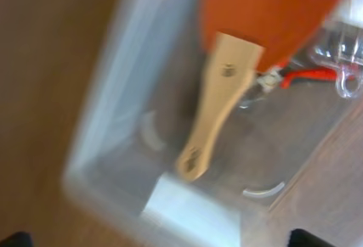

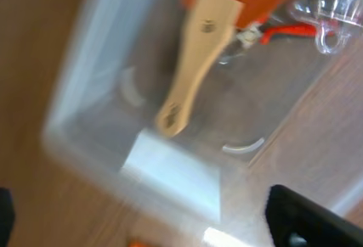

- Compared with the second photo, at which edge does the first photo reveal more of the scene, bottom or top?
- top
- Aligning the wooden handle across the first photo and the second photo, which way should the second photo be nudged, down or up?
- down
